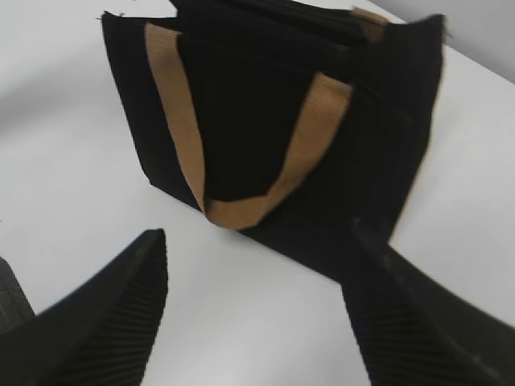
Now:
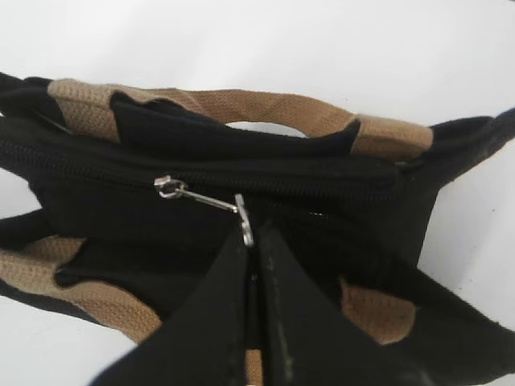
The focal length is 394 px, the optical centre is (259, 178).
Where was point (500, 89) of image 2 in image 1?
[482, 117]
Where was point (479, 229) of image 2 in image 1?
[444, 197]
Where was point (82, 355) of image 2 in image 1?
[102, 211]
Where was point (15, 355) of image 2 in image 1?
[42, 199]
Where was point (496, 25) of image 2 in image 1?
[488, 79]
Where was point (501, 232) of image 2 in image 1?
[459, 203]
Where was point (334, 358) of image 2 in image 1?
on the gripper
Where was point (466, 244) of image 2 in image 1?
[432, 204]
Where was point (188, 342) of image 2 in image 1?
on the gripper
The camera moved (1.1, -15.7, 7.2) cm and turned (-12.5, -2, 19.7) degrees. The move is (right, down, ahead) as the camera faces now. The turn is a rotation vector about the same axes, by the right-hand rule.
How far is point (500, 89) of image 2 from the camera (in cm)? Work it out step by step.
Match in image 1: (482, 117)
Lens distortion: small
With the camera's turn undone = (482, 117) rotated by (12.5, 2, -19.7) degrees = (467, -61)
Disparity in y = -61 - 89 = -150 px
Pixels from centre = -61 - 178 = -239 px
Depth = (focal length * move down - pixels from centre * move ahead) / disparity = (394 * (-15.7) - (-239) * 7.2) / (-150) = (-6185.8 - (-1720.8)) / (-150) = -4465 / (-150) = 29.8 cm
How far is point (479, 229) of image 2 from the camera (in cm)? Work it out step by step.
Match in image 1: (444, 197)
Lens distortion: small
With the camera's turn undone = (444, 197) rotated by (12.5, 2, -19.7) degrees = (447, 42)
Disparity in y = 42 - 229 = -187 px
Pixels from centre = 42 - 178 = -136 px
Depth = (focal length * move down - pixels from centre * move ahead) / disparity = (394 * (-15.7) - (-136) * 7.2) / (-187) = (-6185.8 - (-979.2)) / (-187) = -5206.6 / (-187) = 27.8 cm
